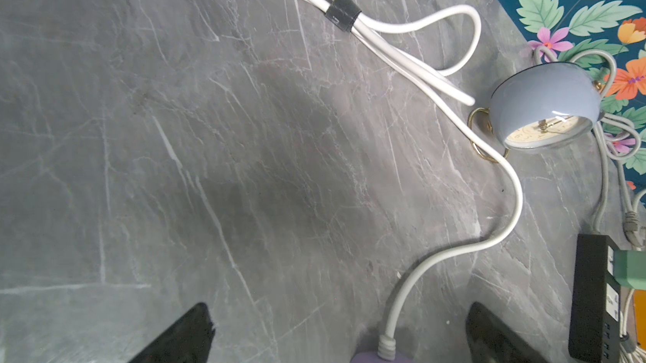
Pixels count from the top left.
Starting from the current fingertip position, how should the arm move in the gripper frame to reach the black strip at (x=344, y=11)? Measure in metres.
0.001 metres to the right; 0.101 metres up; 0.188 metres forward
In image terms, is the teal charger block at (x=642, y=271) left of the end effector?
no
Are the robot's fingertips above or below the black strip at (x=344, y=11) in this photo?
below
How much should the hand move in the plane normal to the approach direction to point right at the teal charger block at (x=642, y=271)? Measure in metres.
0.371 metres to the right; 0.161 metres down
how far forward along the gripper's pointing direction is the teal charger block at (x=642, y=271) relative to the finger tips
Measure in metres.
0.170 metres
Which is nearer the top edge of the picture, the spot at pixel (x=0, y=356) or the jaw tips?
the jaw tips
